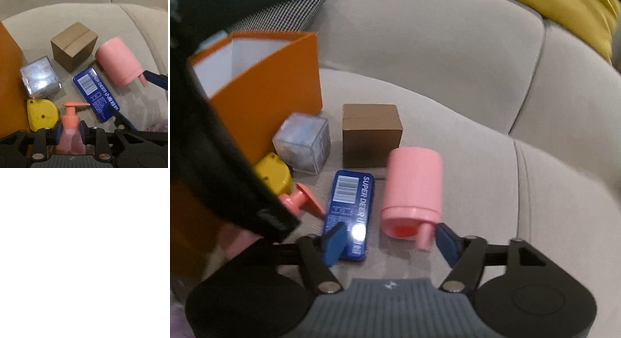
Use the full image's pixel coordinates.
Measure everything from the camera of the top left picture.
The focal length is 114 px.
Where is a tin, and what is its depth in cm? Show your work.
Pixel: (95, 93)
Edges: (81, 72), (111, 117)
Span in pixels = sqrt((111 - 81)^2 + (117 - 72)^2) = 54 px
Physical span: about 8.8 cm
Distance from the camera = focal length * physical span / span in pixels = 114 * 8.8 / 54 = 18.6 cm
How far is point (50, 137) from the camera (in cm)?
9.4
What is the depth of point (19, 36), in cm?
22.4
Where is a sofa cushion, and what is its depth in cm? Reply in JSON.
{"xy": [117, 25], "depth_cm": 24.4}
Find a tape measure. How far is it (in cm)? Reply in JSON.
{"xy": [41, 113], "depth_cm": 16.3}
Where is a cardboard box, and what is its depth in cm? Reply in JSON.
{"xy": [73, 46], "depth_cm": 15.0}
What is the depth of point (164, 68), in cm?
21.9
